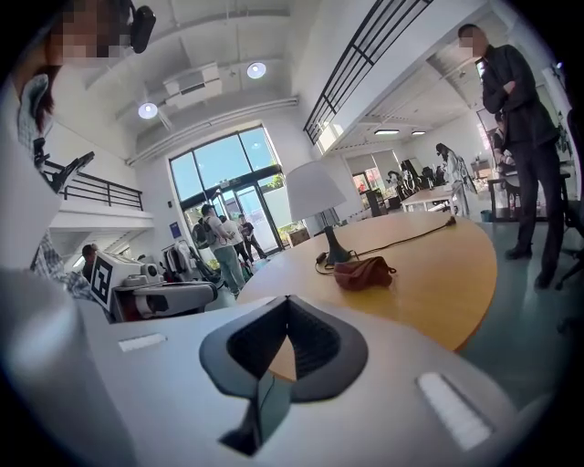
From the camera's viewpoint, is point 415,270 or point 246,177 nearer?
point 415,270

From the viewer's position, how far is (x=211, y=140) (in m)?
3.57

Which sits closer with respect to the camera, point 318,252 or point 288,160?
point 318,252

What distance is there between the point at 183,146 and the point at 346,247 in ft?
16.68

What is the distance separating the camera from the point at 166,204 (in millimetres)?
3142

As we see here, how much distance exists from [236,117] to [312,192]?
15.835 feet

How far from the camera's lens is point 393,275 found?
0.864ft

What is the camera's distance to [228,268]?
212.1 centimetres

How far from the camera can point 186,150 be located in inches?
133.19

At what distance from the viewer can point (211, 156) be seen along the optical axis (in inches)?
142.85

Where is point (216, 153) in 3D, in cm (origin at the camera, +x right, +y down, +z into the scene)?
(-229.9, -236.0, 366.0)

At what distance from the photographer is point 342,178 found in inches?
164.29

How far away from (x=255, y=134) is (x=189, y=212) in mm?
3198

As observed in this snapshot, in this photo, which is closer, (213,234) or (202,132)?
(213,234)

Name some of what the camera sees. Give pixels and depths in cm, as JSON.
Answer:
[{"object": "lamp", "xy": [318, 197], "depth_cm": 38.7}, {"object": "cloth", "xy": [362, 271], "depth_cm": 27.2}]

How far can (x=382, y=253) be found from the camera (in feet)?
1.25

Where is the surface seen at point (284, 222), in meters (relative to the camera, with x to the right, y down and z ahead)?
(-0.200, -0.229, 4.170)

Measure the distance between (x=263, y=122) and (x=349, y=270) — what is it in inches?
194.44
